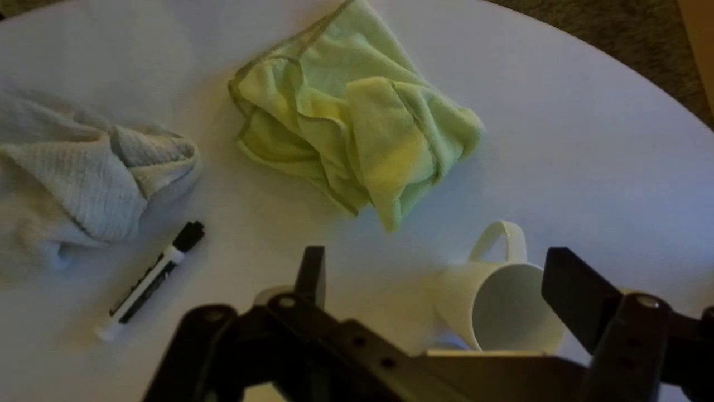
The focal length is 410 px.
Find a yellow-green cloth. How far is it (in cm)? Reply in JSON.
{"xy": [353, 126], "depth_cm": 34.9}
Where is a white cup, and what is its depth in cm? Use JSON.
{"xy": [492, 306], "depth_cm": 37.2}
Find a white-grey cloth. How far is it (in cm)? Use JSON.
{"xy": [87, 168], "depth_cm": 30.3}
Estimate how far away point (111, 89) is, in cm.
36.5
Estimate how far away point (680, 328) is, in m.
0.111
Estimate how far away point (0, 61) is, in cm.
35.1
